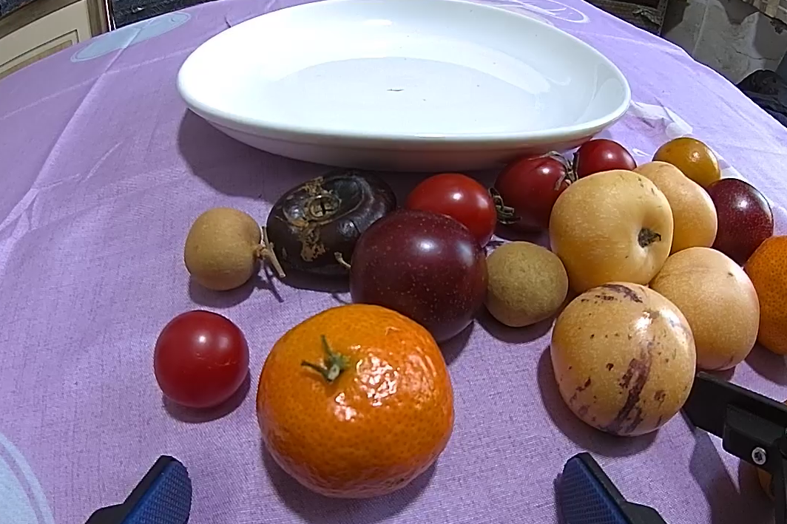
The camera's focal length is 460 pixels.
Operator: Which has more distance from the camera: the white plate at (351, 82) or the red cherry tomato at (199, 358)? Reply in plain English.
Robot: In this photo, of the red cherry tomato at (199, 358) and the white plate at (351, 82), the more distant one is the white plate.
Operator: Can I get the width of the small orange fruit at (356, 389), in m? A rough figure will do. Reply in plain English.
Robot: Measured across, the small orange fruit at (356, 389) comes to 0.04 m.
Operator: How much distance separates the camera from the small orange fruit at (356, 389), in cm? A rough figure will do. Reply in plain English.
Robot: The small orange fruit at (356, 389) lies at roughly 9 cm from the camera.
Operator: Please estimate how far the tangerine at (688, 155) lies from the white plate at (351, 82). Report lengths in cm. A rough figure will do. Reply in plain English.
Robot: Measured in 3D, the distance from the tangerine at (688, 155) to the white plate at (351, 82) is 19 cm.
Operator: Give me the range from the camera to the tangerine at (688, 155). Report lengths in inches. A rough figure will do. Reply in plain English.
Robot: In this image, the depth of the tangerine at (688, 155) is roughly 7 in.
